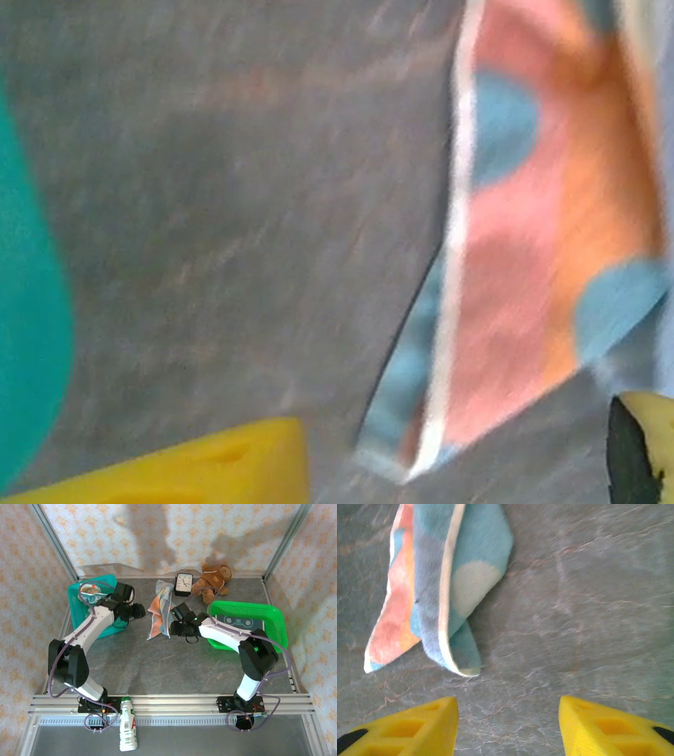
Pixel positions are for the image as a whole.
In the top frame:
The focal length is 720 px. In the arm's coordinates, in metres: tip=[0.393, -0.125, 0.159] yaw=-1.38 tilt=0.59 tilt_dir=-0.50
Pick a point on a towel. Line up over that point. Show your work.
Towel: at (576, 92)
Spot straight below the gripper: (282, 277)
Gap right in the image ≈ 0.098 m
Gap up in the image ≈ 0.059 m
Image right, in the arm's axes = (cos(yaw), sin(yaw)) = (cos(-1.38), sin(-1.38)) = (0.190, -0.982)
Image up, in the arm's axes = (-sin(yaw), cos(yaw)) = (0.982, 0.190)
Move = gap right × image right + gap up × image up = 0.098 × (0.190, -0.982) + 0.059 × (0.982, 0.190) = (0.077, -0.085) m
Goal = tip + move = (0.393, -0.125) + (0.077, -0.085) = (0.470, -0.210) m
Distance to move = √(0.077² + (-0.085)²) = 0.115 m
Lined up before moving (within 0.02 m)? 0.115 ≥ 0.02, so no
